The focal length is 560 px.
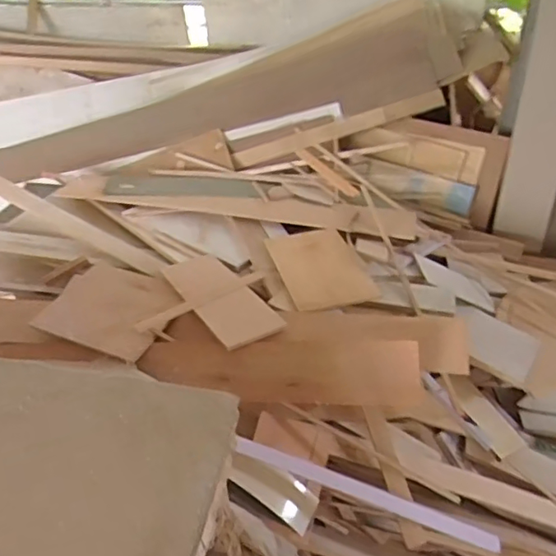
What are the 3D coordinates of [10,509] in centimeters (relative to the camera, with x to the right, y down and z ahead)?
(-34.7, 30.0, 73.1)

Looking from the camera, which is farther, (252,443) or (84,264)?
(84,264)

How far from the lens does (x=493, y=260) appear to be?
1.63 meters

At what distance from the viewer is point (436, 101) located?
1.90 meters

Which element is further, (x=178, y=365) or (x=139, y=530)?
(x=178, y=365)

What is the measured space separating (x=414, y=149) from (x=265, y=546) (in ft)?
4.54

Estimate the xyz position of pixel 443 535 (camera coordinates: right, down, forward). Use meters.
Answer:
(0.328, 0.508, 1.116)

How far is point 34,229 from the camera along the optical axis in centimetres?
167.2

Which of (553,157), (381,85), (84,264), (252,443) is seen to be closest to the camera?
(252,443)

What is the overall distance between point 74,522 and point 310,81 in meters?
1.72

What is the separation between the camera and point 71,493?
0.75m

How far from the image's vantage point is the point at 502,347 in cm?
146.3

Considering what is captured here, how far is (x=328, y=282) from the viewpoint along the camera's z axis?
1.36 m

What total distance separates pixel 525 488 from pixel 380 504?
1.270 ft

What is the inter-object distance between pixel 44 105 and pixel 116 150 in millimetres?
450

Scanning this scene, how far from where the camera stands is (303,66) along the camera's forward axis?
2.06 m

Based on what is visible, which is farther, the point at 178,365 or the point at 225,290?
the point at 225,290

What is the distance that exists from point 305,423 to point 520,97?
1.18 metres

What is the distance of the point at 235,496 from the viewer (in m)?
1.09

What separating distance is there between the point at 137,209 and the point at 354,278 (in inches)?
27.85

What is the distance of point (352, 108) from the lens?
78.53 inches

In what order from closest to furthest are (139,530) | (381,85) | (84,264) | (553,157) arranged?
1. (139,530)
2. (84,264)
3. (553,157)
4. (381,85)

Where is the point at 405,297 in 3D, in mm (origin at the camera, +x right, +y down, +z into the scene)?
(314, 48, 1393)
